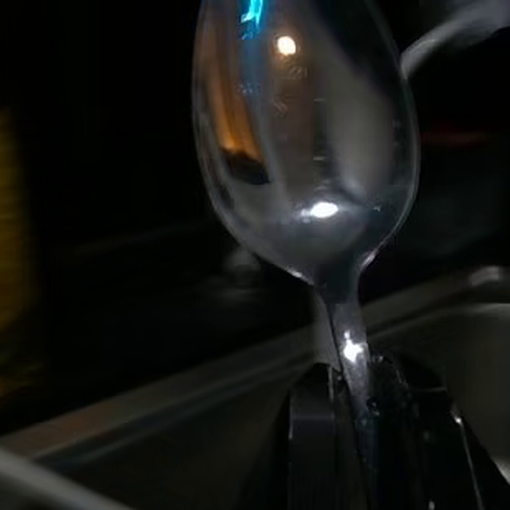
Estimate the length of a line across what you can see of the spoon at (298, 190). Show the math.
True size ~ 4.2 cm
Endpoints: (213, 206), (416, 170)
Apparent size = sqrt((416 - 213)**2 + (206 - 170)**2) = 206 px
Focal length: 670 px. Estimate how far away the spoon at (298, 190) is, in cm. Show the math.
Distance = focal length * true size / apparent size = 670 * 4.2 / 206 = 13.7 cm
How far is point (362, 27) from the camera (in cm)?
13.2
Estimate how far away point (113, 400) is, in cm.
38.8
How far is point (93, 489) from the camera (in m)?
0.373
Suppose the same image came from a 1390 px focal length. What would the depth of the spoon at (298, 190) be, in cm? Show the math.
Distance = focal length * true size / apparent size = 1390 * 4.2 / 206 = 28.3 cm
